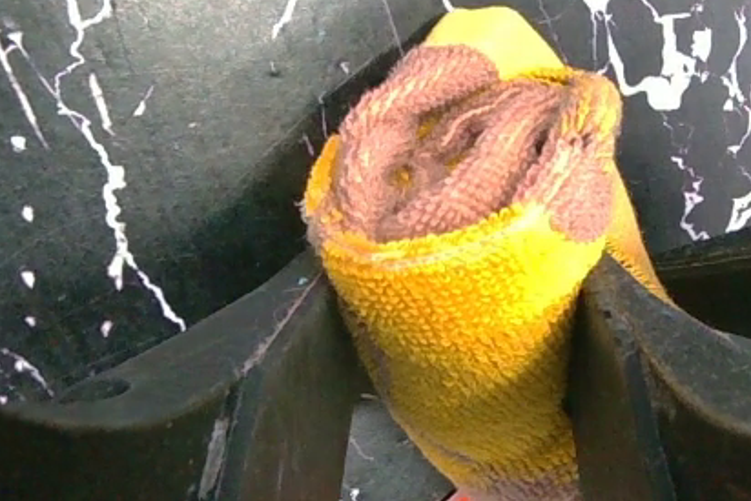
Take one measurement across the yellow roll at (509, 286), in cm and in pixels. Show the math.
True size ≈ 5.0 cm
Opposite edges: (387, 405), (620, 180)
Size in the image = √((620 - 387)² + (405 - 180)²) = 324 px
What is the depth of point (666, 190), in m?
0.191
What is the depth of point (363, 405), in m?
0.158
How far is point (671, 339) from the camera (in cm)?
9.2
